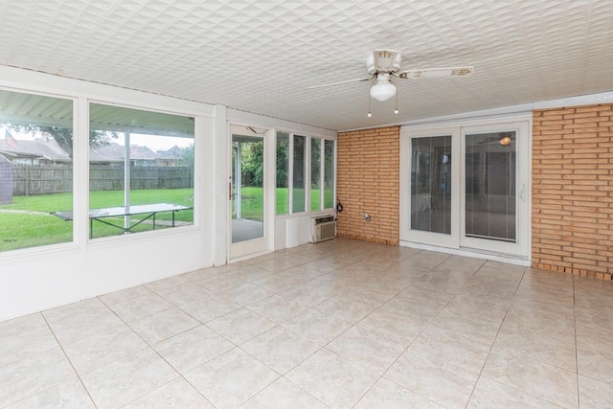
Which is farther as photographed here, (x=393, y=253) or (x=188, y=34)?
(x=393, y=253)

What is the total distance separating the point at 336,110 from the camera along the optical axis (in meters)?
4.97

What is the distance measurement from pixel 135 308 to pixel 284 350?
176 centimetres

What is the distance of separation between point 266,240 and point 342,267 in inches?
63.6

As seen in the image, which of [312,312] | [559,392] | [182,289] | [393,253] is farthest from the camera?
[393,253]

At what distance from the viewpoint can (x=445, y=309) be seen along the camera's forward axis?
10.7ft

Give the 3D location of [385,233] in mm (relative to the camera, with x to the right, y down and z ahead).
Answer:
(1615, 587, 6453)

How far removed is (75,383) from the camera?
82.0 inches

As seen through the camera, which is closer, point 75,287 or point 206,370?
point 206,370

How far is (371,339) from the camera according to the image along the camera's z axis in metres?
2.65

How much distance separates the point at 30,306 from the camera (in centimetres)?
314

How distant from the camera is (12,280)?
3061 mm

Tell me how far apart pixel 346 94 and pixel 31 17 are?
3030 millimetres

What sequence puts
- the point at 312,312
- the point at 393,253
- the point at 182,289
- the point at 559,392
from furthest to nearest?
the point at 393,253 → the point at 182,289 → the point at 312,312 → the point at 559,392

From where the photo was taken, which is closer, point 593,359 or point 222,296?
point 593,359

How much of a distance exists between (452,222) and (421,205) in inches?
25.4

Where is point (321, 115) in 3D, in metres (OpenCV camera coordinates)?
(0.25, -1.51, 5.35)

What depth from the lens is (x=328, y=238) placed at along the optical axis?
6738 mm

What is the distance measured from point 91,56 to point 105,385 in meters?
2.65

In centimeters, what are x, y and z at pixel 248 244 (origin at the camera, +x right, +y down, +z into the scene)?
(-99, 69, 539)

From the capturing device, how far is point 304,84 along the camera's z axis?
3.62 meters

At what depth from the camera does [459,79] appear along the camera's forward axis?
3.46 metres

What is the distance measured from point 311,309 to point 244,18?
2632mm
